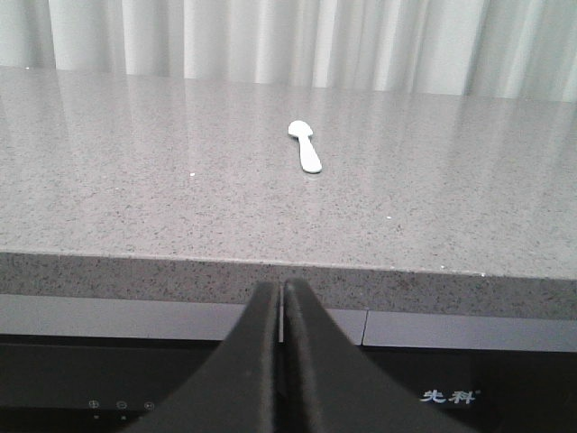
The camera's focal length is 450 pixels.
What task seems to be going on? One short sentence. The gripper seems to be approaching a white spoon on a speckled countertop, perhaps to pick it up.
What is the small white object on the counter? A white spoon
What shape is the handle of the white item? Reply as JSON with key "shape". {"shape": "long and narrow, wider at the end"}
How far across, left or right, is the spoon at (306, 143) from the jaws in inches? 1.8 inches right.
